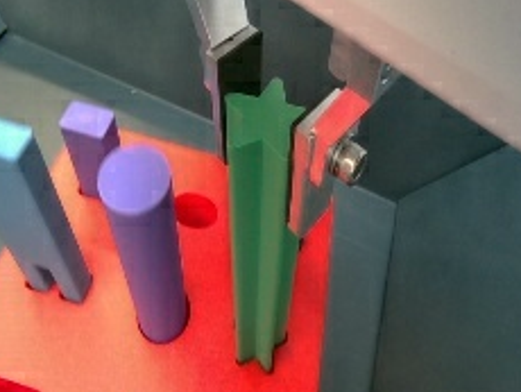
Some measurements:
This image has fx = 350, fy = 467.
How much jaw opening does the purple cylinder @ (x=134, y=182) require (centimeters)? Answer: Around 2.8cm, I'd say.
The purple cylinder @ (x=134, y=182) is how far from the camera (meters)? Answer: Close to 0.158m.
